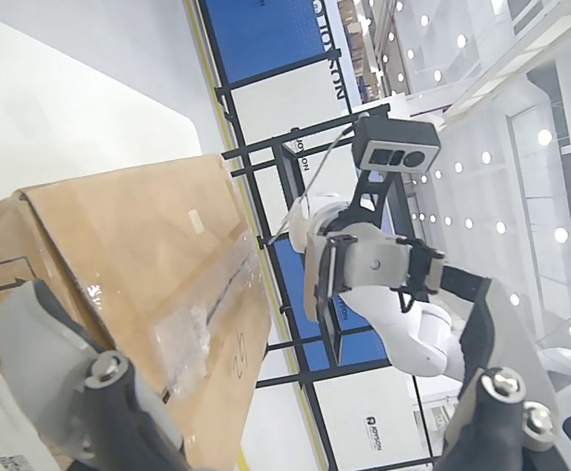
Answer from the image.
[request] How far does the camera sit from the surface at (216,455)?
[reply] about 0.24 m
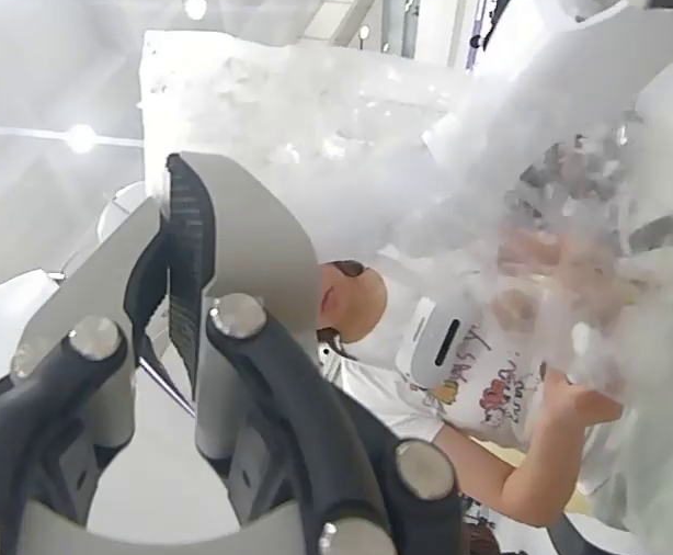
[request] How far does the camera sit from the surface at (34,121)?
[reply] about 3.38 m
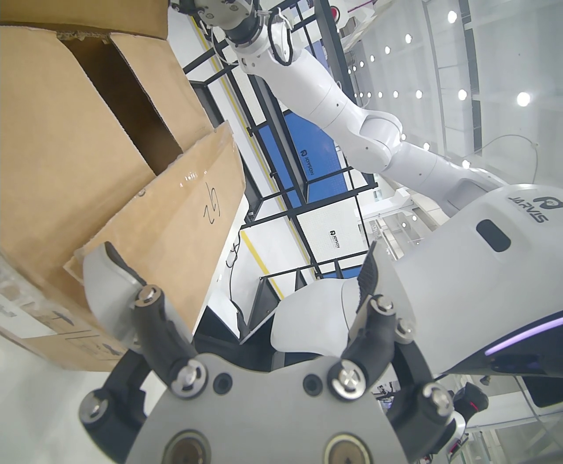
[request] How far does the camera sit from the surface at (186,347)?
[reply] about 0.07 m
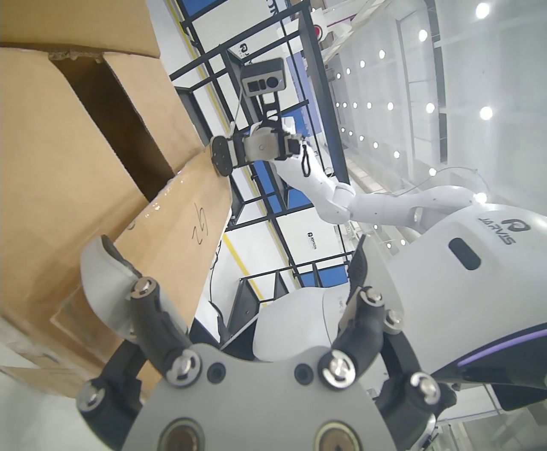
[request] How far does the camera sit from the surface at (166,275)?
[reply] about 0.17 m
